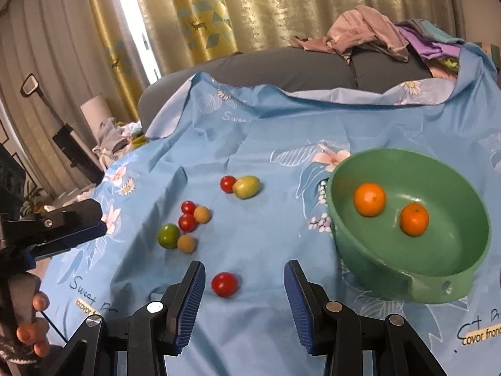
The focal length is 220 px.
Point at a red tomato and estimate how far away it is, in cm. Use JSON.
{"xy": [225, 283], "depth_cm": 22.7}
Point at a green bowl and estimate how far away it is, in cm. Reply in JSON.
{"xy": [421, 280], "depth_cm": 11.6}
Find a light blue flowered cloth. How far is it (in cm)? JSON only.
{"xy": [244, 369], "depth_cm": 16.6}
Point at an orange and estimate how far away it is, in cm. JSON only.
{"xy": [370, 197], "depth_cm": 24.8}
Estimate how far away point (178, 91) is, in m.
0.61
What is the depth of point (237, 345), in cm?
18.4
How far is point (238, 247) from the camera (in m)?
0.29
